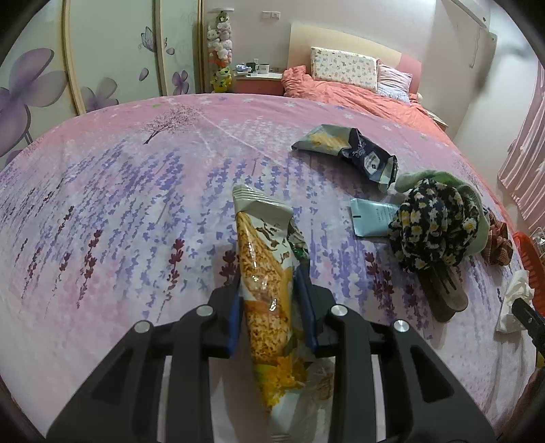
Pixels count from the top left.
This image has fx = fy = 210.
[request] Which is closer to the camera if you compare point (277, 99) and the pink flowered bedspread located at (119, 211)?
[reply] the pink flowered bedspread located at (119, 211)
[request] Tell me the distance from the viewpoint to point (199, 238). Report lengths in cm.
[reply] 14.4 cm
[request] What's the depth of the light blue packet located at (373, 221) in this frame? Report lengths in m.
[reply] 0.161 m
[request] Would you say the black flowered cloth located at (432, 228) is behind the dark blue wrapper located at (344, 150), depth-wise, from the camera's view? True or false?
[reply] false
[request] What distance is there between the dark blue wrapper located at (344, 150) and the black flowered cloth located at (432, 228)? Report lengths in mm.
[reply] 123 mm
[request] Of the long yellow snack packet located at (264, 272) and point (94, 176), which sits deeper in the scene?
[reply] point (94, 176)
